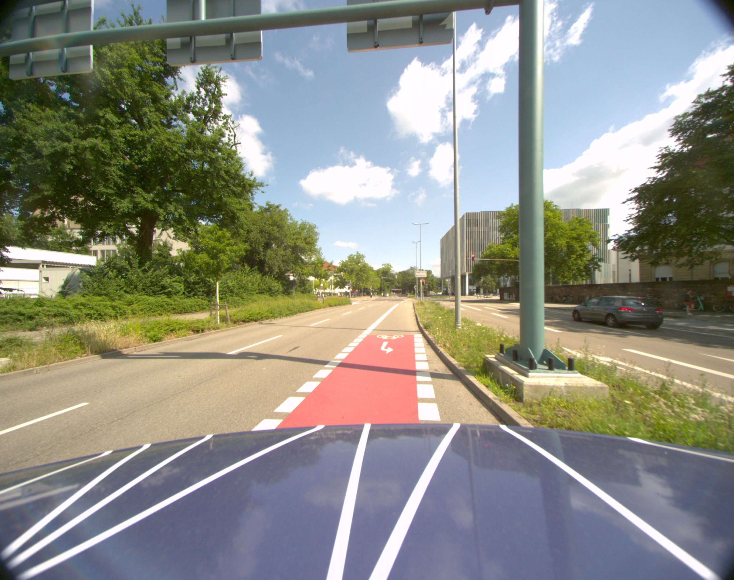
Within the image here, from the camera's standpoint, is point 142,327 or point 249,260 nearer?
point 142,327

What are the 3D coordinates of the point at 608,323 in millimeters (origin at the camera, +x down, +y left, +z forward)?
(1565, -11369, 12384)

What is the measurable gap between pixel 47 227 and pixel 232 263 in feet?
53.5

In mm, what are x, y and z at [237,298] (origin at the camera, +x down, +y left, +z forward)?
(727, 11185, 22721)

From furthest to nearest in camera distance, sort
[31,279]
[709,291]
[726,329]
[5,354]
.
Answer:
[31,279]
[709,291]
[726,329]
[5,354]

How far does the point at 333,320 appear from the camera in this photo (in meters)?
15.7

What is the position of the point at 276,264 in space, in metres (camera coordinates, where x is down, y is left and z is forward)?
(-2.81, 9.91, 28.78)

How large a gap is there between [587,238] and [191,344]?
44949mm

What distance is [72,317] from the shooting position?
1127 centimetres

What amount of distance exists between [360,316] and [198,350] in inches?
438

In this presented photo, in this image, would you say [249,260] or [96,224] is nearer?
[96,224]

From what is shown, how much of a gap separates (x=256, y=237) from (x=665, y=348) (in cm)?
2934

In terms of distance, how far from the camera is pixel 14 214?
1483 centimetres

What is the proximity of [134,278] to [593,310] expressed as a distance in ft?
81.6

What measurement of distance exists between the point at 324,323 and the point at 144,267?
12625mm

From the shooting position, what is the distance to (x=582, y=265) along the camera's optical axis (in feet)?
123

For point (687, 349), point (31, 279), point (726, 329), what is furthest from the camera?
point (31, 279)

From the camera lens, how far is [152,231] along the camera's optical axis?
18430mm

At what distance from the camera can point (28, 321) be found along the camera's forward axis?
10.2 m

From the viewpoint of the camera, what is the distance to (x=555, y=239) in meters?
35.8

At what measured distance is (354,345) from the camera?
8.29 metres

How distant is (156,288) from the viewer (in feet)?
50.4

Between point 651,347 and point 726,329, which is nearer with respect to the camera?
point 651,347
